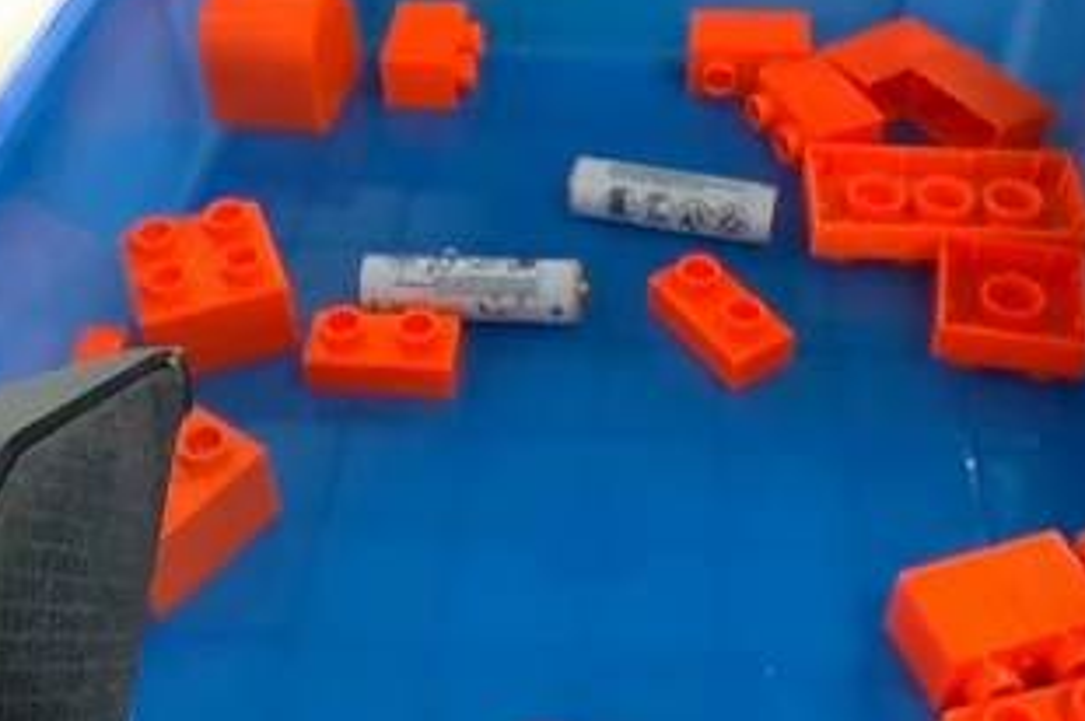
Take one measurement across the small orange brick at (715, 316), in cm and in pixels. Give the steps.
True span: about 3.0 cm
Edges: (668, 271), (775, 372)
Span in pixels = sqrt((775 - 668)^2 + (372 - 271)^2) = 147 px
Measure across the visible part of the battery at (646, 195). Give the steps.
True span: about 4.5 cm
Edges: (568, 182), (772, 216)
Span in pixels = sqrt((772 - 568)^2 + (216 - 182)^2) = 207 px
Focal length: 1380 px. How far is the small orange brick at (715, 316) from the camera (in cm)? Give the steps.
Depth = focal length * true span / span in pixels = 1380 * 3.0 / 147 = 28.2 cm
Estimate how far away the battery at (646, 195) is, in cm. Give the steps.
Depth = focal length * true span / span in pixels = 1380 * 4.5 / 207 = 30.0 cm
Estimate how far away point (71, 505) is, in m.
0.08
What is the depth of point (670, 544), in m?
0.25
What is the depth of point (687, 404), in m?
0.27
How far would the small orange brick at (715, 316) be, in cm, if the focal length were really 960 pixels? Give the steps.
Depth = focal length * true span / span in pixels = 960 * 3.0 / 147 = 19.6 cm
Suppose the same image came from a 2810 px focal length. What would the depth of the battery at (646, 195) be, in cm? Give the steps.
Depth = focal length * true span / span in pixels = 2810 * 4.5 / 207 = 61.1 cm
